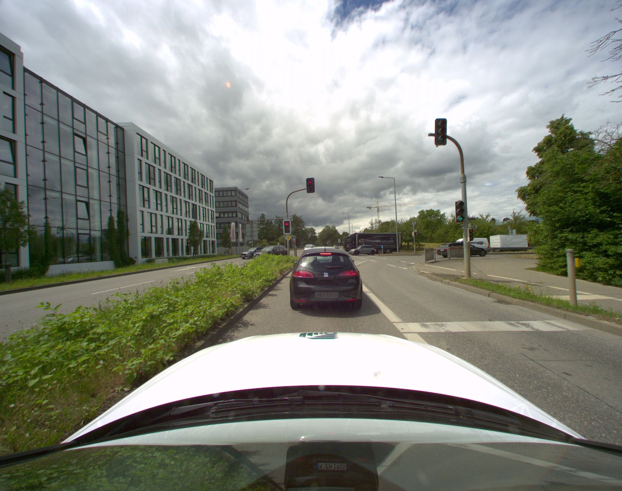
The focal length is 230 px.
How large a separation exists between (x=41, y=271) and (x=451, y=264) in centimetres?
3288

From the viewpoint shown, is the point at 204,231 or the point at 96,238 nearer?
the point at 96,238

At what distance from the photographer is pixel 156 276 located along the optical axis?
13.2m

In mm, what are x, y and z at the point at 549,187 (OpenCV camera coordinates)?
(10406, -2471, 10322)

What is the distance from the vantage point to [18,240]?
14.5 metres

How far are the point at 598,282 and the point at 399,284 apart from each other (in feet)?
23.5

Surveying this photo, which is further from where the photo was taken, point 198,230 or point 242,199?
point 242,199

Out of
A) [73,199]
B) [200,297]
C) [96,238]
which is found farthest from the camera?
[96,238]

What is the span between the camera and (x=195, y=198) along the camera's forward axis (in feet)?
154

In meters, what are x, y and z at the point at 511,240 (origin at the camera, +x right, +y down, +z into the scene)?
(30.51, -0.61, 36.26)

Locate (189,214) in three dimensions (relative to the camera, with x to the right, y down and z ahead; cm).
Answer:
(-2399, -554, 4438)

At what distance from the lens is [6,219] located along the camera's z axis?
46.6 ft

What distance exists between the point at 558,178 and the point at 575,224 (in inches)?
115

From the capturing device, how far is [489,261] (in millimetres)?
16965

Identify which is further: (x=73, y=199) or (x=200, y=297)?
(x=73, y=199)

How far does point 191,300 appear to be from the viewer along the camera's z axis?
4.42 metres

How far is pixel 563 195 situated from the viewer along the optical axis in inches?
389

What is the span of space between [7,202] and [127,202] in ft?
58.0

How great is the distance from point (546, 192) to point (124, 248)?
41.6 m

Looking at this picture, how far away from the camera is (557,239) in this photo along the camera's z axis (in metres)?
10.2

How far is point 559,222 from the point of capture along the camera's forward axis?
10311 millimetres

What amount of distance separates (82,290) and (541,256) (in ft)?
69.7

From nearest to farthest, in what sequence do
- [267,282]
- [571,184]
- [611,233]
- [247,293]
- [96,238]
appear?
[247,293] < [267,282] < [611,233] < [571,184] < [96,238]
